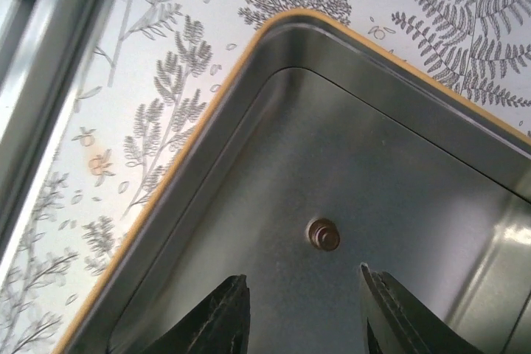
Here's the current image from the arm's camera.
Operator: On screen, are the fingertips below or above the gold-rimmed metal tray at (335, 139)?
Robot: The fingertips appear below the gold-rimmed metal tray at (335, 139) in the image.
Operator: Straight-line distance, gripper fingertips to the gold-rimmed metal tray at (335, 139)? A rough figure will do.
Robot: It's 94 millimetres.
